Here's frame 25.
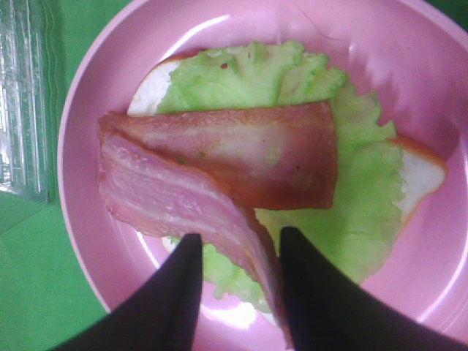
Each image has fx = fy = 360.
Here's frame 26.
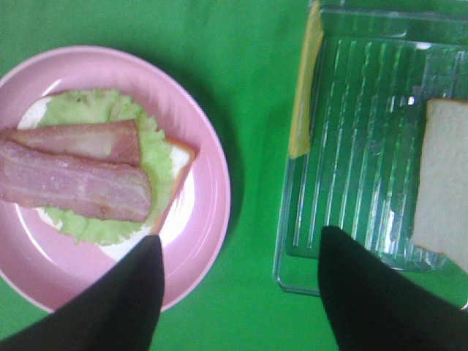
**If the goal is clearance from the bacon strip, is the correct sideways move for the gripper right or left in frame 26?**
Right.

